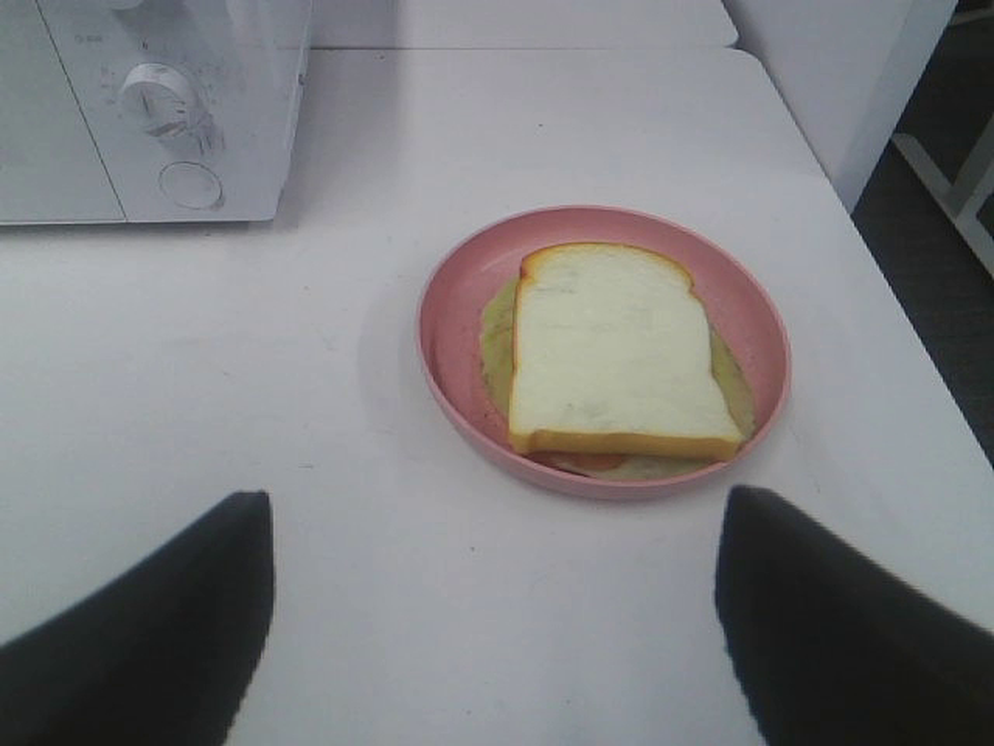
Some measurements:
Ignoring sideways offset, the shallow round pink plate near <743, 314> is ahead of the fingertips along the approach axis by 33.7 cm.
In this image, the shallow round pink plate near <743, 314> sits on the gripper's right.
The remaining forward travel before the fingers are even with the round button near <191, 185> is 38.5 cm.
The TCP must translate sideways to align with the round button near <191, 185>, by 17.9 cm to the left.
